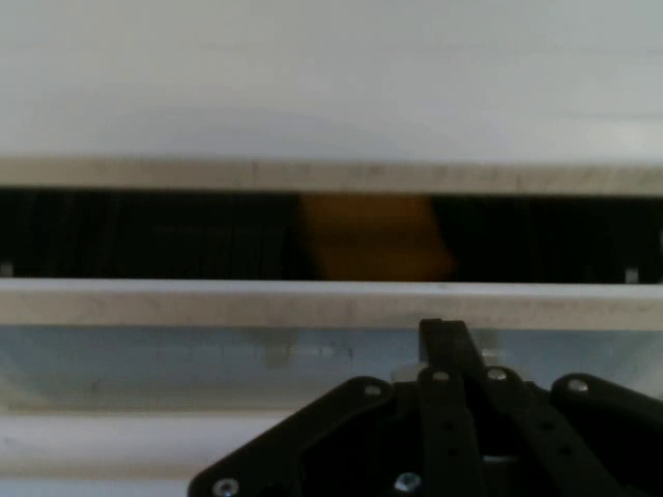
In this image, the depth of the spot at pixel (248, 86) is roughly 22.2 cm.
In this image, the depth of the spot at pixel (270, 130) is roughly 21.1 cm.
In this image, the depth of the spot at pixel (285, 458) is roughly 10.9 cm.
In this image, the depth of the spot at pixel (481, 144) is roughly 21.1 cm.
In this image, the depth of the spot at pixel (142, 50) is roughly 23.1 cm.
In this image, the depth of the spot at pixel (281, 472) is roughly 10.4 cm.
